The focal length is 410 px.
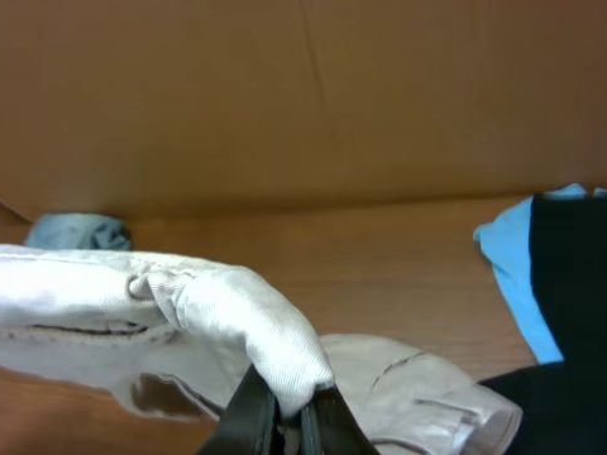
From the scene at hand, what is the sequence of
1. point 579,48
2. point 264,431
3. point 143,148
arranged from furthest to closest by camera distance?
point 143,148 > point 579,48 > point 264,431

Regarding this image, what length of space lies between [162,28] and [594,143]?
605 millimetres

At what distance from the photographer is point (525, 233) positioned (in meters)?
0.627

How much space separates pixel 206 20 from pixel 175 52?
70mm

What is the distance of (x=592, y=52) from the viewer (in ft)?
1.564

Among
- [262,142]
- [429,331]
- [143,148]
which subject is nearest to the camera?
[429,331]

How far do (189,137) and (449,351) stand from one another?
50.8 centimetres

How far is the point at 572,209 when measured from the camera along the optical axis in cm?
62.1

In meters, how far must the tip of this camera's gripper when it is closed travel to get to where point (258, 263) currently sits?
0.656

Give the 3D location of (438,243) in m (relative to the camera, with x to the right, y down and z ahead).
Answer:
(0.218, 0.026, 0.674)

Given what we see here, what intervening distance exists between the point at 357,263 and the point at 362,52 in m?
0.333

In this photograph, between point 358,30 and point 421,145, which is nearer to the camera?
point 358,30

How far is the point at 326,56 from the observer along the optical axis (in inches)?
20.18

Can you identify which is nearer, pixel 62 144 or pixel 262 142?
pixel 262 142

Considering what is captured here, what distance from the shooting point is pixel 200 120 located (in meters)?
0.629

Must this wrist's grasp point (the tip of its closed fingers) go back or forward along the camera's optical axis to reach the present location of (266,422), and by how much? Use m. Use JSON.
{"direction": "back", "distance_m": 0.032}

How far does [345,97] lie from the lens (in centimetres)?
56.3

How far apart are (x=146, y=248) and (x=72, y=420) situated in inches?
13.36

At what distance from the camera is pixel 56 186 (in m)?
0.839

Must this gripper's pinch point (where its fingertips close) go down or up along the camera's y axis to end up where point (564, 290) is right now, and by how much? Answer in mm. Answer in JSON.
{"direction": "down", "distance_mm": 49}

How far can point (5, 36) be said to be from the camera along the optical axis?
1.748 feet

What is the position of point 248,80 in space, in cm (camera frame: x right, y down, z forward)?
(-7.5, -20.1, 55.4)

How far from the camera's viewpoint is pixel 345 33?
0.484 m

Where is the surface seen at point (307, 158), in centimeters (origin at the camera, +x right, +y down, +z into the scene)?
(0.7, -11.3, 67.5)

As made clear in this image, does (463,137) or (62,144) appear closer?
(463,137)

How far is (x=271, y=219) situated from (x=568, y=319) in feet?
1.649

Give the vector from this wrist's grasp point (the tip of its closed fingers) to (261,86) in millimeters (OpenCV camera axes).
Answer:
(-55, -229, 468)
